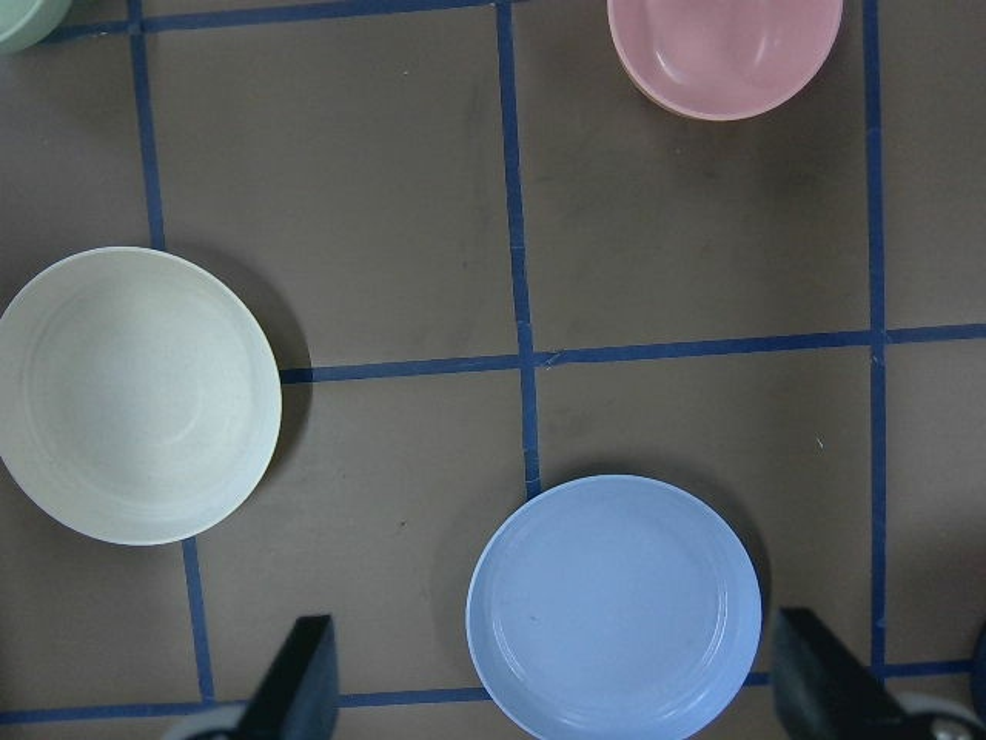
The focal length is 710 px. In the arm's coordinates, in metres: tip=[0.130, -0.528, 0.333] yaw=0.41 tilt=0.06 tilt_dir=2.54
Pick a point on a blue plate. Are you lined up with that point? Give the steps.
Blue plate: pixel (613, 605)
Spot straight below the gripper: (530, 431)
Gap right in the image ≈ 0.058 m
Gap up in the image ≈ -0.125 m
Image right, in the arm's axes = (cos(yaw), sin(yaw)) = (cos(0.41), sin(0.41)) = (0.917, 0.399)
Image up, in the arm's axes = (-sin(yaw), cos(yaw)) = (-0.399, 0.917)
Move = gap right × image right + gap up × image up = 0.058 × (0.917, 0.399) + (-0.125) × (-0.399, 0.917) = (0.103, -0.091) m
New position = tip + move = (0.130, -0.528) + (0.103, -0.091) = (0.233, -0.619) m
Length of the move = √(0.103² + (-0.091)²) = 0.137 m
Lined up (within 0.02 m)? 0.137 ≥ 0.02, so no
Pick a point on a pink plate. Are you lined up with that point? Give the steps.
Pink plate: pixel (714, 60)
Spot straight below the gripper: (530, 431)
Gap right in the image ≈ 0.123 m
Gap up in the image ≈ 0.245 m
Image right, in the arm's axes = (cos(yaw), sin(yaw)) = (cos(0.41), sin(0.41)) = (0.917, 0.399)
Image up, in the arm's axes = (-sin(yaw), cos(yaw)) = (-0.399, 0.917)
Move = gap right × image right + gap up × image up = 0.123 × (0.917, 0.399) + 0.245 × (-0.399, 0.917) = (0.015, 0.274) m
New position = tip + move = (0.130, -0.528) + (0.015, 0.274) = (0.145, -0.254) m
Length of the move = √(0.015² + 0.274²) = 0.274 m
Lined up (within 0.02 m)? 0.274 ≥ 0.02, so no
